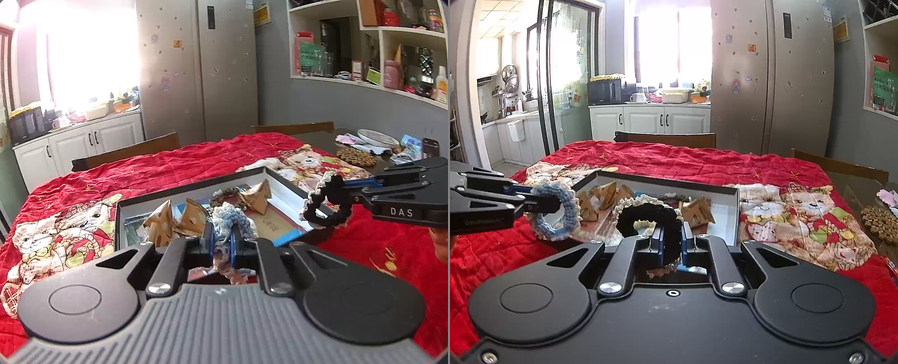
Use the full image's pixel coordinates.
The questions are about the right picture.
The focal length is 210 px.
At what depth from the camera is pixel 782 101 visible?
1.223 metres

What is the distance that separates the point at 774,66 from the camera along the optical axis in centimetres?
114.0

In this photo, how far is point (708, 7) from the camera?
168.1cm

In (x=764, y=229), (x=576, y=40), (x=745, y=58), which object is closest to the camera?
(x=764, y=229)

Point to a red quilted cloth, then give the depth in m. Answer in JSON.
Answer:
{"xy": [702, 162], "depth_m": 0.601}

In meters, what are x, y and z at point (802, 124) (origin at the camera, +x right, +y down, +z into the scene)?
(0.912, -0.362, 1.233)

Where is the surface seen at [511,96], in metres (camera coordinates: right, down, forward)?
(-2.976, -1.483, 2.783)

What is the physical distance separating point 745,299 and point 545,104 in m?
2.182

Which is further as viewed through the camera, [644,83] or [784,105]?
[644,83]

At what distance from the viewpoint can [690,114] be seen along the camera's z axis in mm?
1824

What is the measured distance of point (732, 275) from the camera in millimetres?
62

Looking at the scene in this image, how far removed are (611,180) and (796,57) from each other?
140.8 cm

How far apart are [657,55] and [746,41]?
1.298 m

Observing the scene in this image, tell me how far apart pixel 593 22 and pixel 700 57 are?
4.633 feet

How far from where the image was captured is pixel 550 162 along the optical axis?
2.042 feet

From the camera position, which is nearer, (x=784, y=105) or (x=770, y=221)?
(x=770, y=221)

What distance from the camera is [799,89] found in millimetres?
1147

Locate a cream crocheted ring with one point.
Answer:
(643, 223)

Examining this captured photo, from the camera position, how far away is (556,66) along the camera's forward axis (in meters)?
1.670
